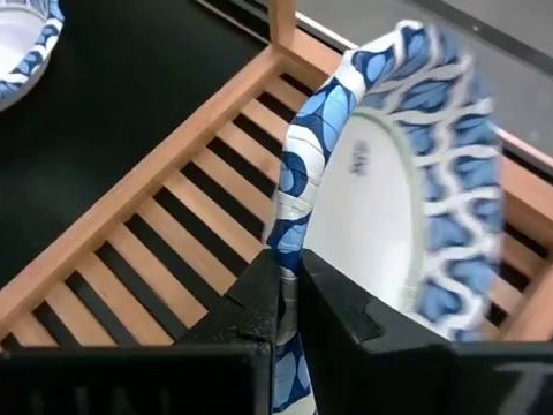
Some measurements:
Measured in 3D, the distance from pixel (86,338) to pixel (520,173) is 11.1 inches.
The distance from the camera to pixel (86,338) exceeds that to pixel (402,278) by 1.9 inches.
In camera coordinates, pixel (520,173) has a depth of 9.0 inches.
The scene depth at pixel (547,120) is 46.1 inches.
The depth of pixel (82,327) is 9.1 inches.
Relative to the camera, pixel (65,285) sits at a depth of 9.6 inches.
Pixel (70,160) has a depth from the camera of 11.1 inches.
